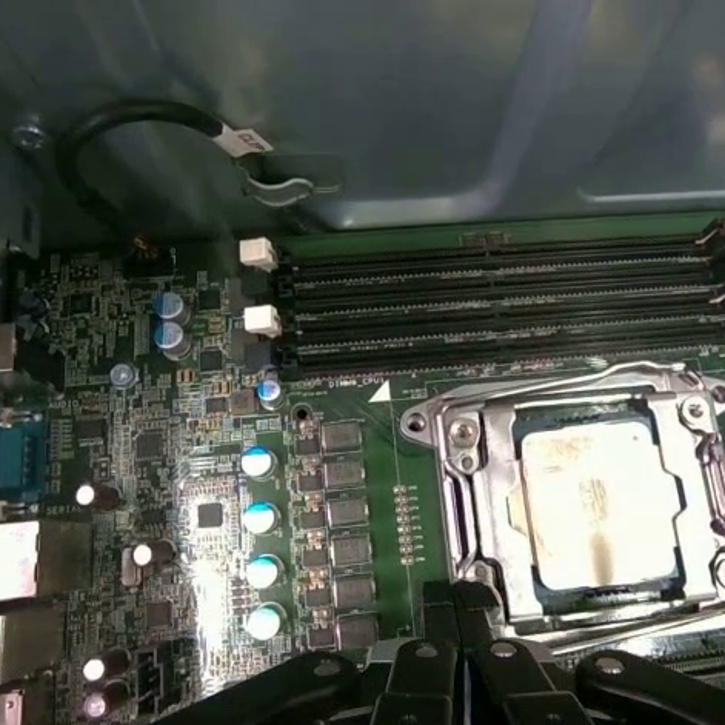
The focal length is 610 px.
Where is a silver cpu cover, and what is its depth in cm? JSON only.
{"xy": [588, 496], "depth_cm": 16.8}
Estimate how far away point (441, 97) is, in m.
0.145
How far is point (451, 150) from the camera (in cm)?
16.6
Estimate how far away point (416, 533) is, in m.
0.170
